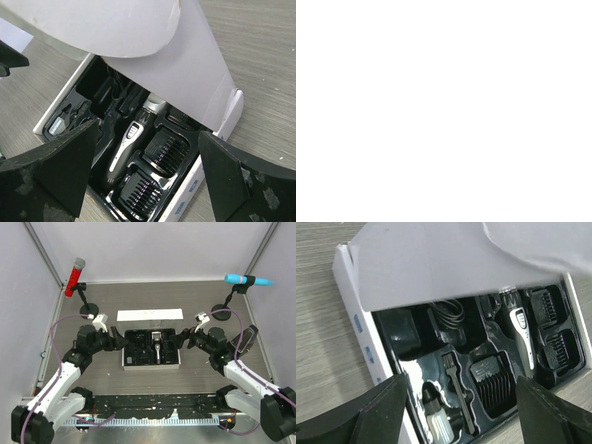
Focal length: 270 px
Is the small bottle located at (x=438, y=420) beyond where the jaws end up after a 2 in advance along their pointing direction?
no
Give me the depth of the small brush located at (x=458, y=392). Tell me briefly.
10.0 in from the camera.
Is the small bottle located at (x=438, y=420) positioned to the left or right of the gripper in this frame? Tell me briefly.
Confirmed: left.
